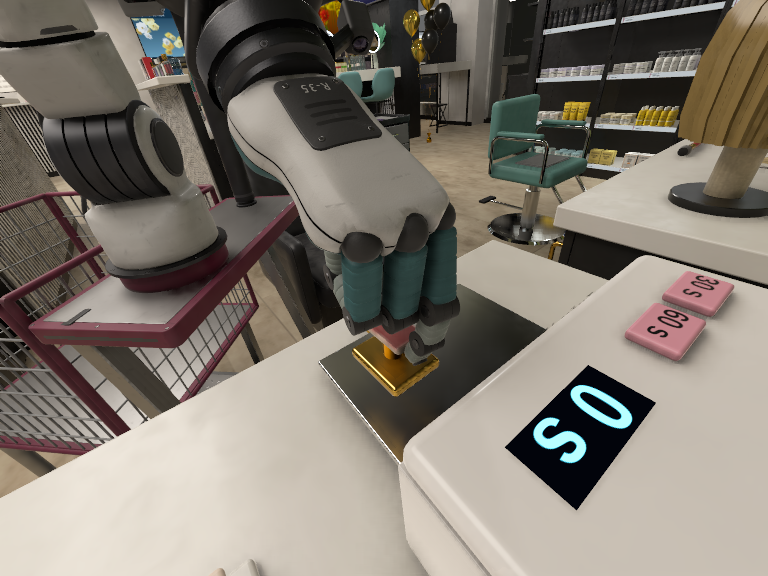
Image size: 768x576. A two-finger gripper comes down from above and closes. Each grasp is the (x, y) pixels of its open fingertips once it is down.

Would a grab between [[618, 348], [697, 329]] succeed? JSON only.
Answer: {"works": false, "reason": "slips"}

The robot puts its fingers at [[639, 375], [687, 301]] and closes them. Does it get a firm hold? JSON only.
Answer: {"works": false, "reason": "blocked"}

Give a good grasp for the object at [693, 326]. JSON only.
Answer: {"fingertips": [[612, 311], [726, 359]]}

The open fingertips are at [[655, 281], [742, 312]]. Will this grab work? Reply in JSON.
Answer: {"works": true}

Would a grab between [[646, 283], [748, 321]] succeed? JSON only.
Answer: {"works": true}

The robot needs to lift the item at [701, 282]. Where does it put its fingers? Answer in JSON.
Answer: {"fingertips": [[647, 279], [753, 314]]}

